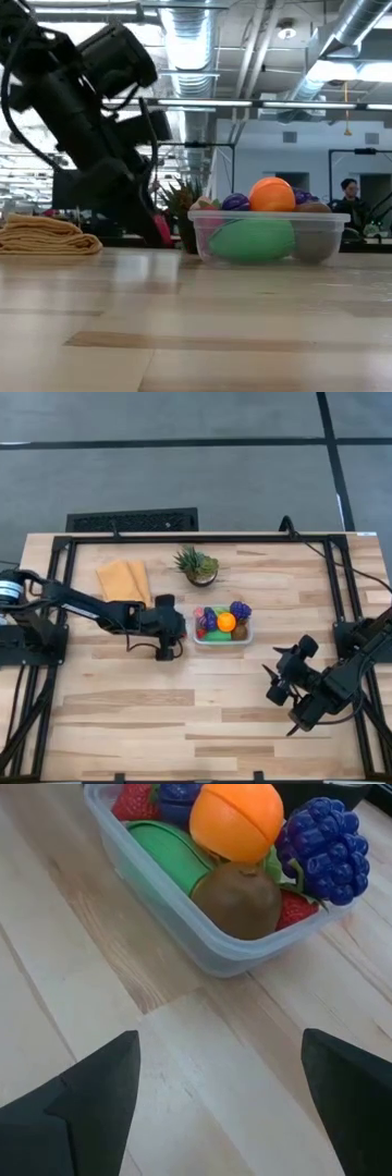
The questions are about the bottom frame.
If the end effector wanted to touch the smooth orange at (236, 819), how should it shift along each of its own axes?
0.015m to the right, 0.071m up, 0.110m forward
How far do the arm's fingertips sit from the fuzzy brown kiwi at (235, 900)?
0.099m
